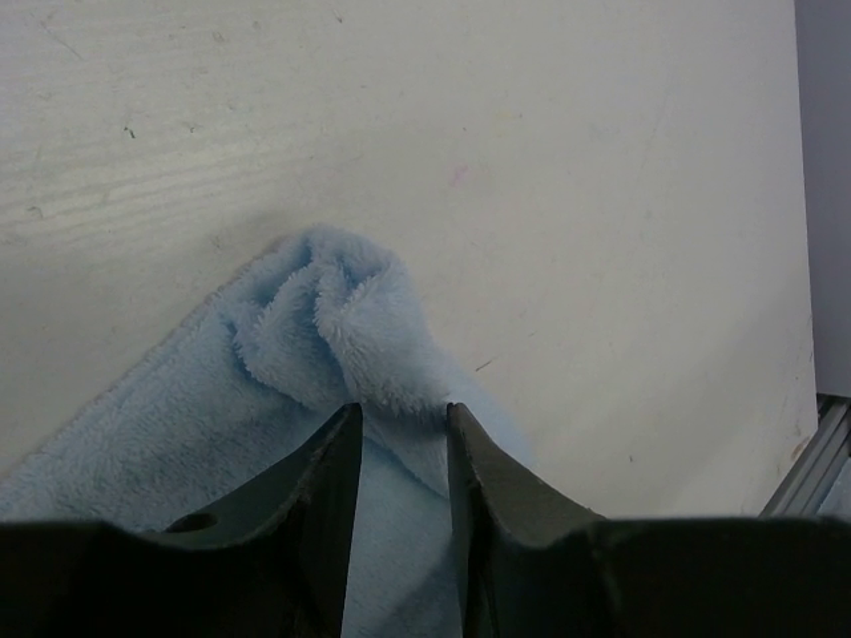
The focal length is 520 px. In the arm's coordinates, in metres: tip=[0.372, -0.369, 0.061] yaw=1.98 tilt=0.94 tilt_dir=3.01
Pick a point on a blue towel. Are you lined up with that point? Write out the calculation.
Blue towel: pixel (317, 331)
Where the gripper would land if lowered straight down: (372, 396)
Error right in the image ≈ -0.013 m
Error up in the image ≈ 0.020 m
Image right, in the arm's axes = (cos(yaw), sin(yaw)) = (cos(1.98), sin(1.98)) = (-0.398, 0.917)
Image up, in the arm's axes = (-sin(yaw), cos(yaw)) = (-0.917, -0.398)
Move = error right · image right + error up · image up = -0.013 · (-0.398, 0.917) + 0.020 · (-0.917, -0.398) = (-0.013, -0.020) m
Target = tip + move = (0.372, -0.369) + (-0.013, -0.020) = (0.359, -0.389) m
Distance to move = √((-0.013)² + (-0.020)²) = 0.024 m
Lined up (within 0.02 m)? 0.024 ≥ 0.02, so no
